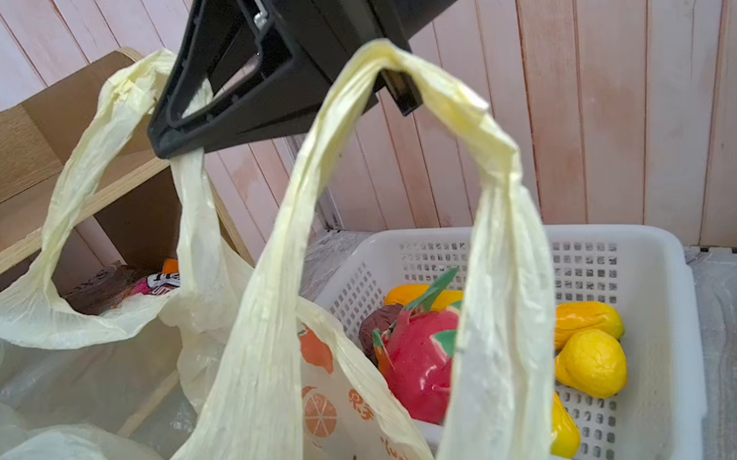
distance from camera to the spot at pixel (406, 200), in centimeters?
Roughly 82.2 centimeters.
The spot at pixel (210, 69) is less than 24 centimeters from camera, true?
Yes
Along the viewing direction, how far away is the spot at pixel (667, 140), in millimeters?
That's 550 millimeters.
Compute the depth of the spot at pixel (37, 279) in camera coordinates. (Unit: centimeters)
17.2 centimeters or so.
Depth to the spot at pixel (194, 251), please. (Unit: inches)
Somewhere near 6.6 inches.
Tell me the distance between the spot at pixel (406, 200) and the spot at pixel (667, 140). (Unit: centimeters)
Estimated: 41.5 centimeters.
